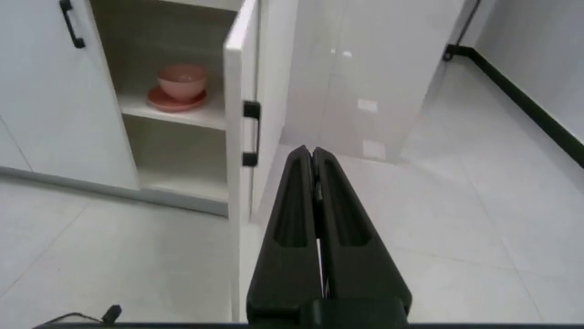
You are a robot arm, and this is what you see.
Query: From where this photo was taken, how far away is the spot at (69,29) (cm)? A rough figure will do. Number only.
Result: 65
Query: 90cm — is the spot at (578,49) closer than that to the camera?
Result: No.
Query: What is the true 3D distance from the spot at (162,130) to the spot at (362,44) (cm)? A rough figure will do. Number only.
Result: 86
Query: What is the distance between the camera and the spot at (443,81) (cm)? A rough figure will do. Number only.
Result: 212
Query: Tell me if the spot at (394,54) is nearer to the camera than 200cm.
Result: Yes.
